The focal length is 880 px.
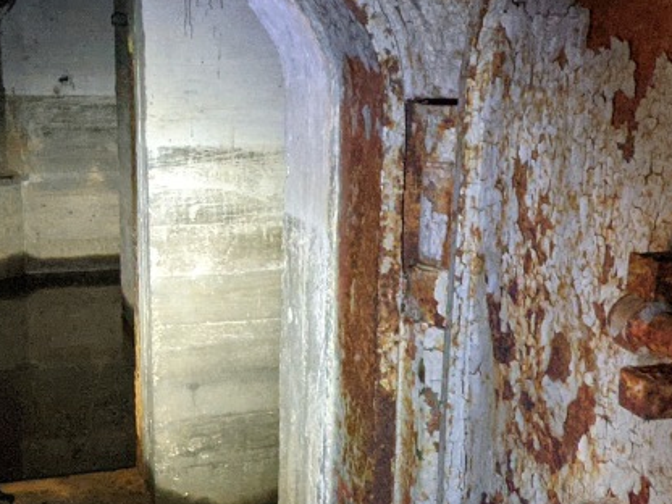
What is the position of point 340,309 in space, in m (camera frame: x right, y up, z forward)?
(0.00, -0.13, 1.94)

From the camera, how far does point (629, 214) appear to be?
1283 millimetres

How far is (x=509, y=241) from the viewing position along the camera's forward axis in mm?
1589

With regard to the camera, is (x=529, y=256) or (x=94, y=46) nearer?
(x=529, y=256)

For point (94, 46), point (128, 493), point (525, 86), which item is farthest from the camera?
point (94, 46)

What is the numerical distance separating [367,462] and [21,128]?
28.7 ft

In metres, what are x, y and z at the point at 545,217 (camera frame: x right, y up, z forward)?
(0.34, 0.05, 1.48)

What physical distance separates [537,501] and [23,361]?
708cm

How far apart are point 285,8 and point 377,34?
380 mm

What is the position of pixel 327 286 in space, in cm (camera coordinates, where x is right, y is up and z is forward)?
(-3, -8, 206)

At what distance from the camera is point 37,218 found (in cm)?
1015

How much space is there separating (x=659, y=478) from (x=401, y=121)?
784mm

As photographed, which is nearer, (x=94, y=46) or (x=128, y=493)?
(x=128, y=493)

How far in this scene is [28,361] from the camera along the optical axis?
309 inches

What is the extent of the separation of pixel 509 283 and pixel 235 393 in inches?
104

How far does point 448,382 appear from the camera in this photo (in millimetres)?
1735

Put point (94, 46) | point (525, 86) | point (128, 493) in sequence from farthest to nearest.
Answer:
point (94, 46), point (128, 493), point (525, 86)

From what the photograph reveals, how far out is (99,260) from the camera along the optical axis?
10672mm

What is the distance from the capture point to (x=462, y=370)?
1.72 meters

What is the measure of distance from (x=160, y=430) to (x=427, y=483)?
244 centimetres

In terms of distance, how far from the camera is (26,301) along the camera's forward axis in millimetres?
9693

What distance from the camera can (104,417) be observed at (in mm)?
6622
